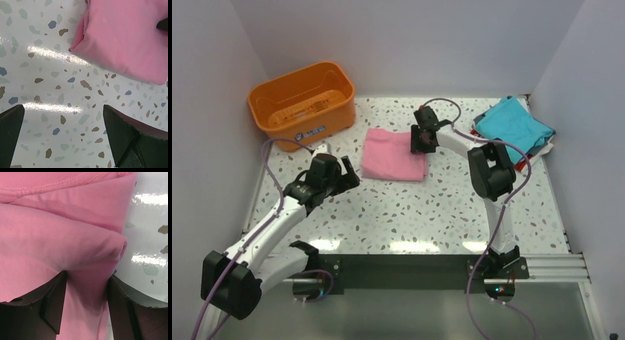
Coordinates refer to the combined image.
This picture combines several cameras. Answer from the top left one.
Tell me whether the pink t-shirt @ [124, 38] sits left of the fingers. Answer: Nope.
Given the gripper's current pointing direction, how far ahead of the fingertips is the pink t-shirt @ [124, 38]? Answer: Approx. 154 millimeters.
